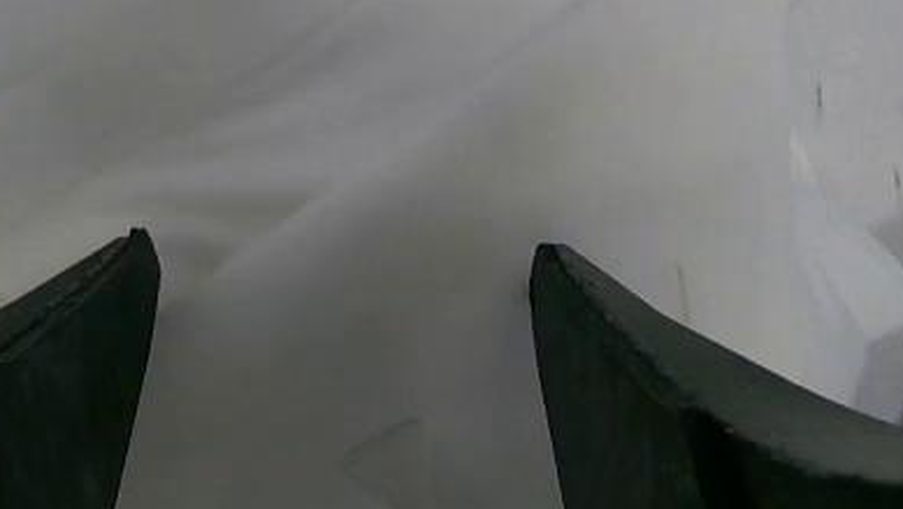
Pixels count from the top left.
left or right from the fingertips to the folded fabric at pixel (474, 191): Right.
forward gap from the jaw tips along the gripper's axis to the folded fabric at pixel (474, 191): 24 mm.
